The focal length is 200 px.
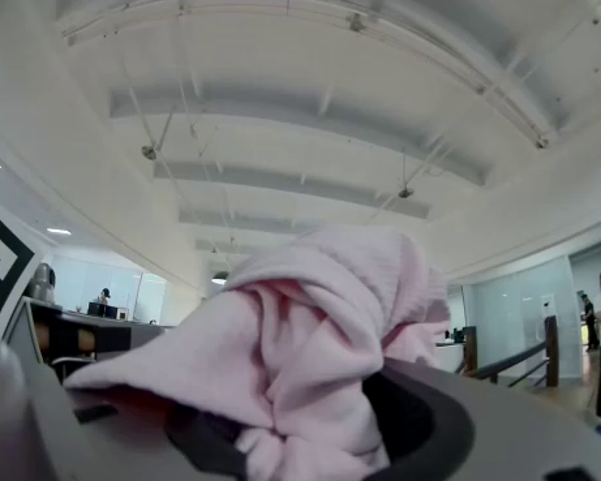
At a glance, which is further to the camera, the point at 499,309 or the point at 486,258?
the point at 499,309

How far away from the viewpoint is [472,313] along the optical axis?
3711 mm

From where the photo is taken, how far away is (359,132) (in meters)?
2.301

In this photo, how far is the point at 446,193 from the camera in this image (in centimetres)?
324.4

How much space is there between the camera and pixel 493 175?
2368mm

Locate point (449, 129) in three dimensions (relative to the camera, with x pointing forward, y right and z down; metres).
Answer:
(1.951, 1.853, -1.462)

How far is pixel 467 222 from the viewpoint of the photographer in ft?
9.746

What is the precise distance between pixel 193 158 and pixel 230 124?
4.341 ft

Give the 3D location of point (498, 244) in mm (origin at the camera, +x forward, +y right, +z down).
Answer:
(2302, 3191, 6)

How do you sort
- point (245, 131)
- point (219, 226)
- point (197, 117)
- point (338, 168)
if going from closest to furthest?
1. point (197, 117)
2. point (245, 131)
3. point (338, 168)
4. point (219, 226)

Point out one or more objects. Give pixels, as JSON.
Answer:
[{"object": "pink cloth", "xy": [320, 325]}]

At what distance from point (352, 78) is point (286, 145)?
1343mm

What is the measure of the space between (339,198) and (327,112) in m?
1.704

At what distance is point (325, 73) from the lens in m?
1.759

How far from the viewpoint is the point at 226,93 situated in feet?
6.694

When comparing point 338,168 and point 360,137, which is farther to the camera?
point 338,168

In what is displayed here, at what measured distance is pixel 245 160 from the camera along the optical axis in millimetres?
3213

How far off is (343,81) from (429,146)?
60.41 inches
